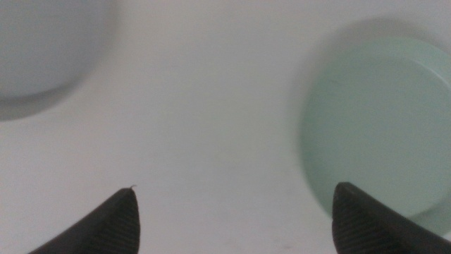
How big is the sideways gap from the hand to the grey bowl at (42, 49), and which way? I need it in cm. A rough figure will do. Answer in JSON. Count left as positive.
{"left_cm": 16}
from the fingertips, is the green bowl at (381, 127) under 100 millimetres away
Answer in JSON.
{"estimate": false}
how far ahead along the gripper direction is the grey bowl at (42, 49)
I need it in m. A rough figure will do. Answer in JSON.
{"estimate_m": 0.17}
